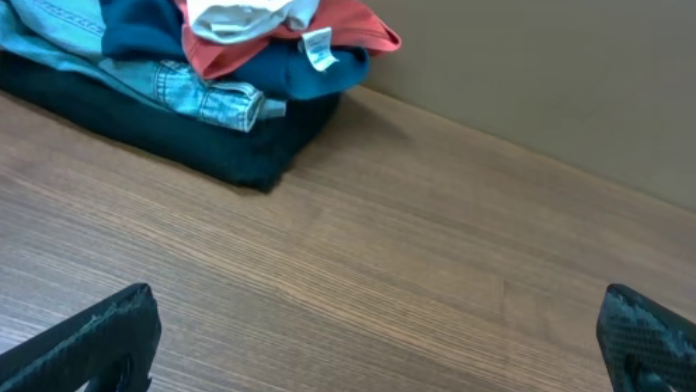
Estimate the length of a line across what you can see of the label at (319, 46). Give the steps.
Real size ≈ 3.5 cm
Endpoints: (316, 32), (324, 70)
Size in pixels = sqrt((324 - 316)^2 + (70 - 32)^2) = 39 px
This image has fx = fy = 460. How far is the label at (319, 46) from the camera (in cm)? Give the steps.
Distance = focal length * real size / size in pixels = 460 * 3.5 / 39 = 41.3 cm
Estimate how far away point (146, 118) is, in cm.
37.3
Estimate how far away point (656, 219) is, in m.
0.569
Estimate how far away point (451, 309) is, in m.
0.336
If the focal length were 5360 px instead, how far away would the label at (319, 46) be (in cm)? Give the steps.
Distance = focal length * real size / size in pixels = 5360 * 3.5 / 39 = 481.0 cm
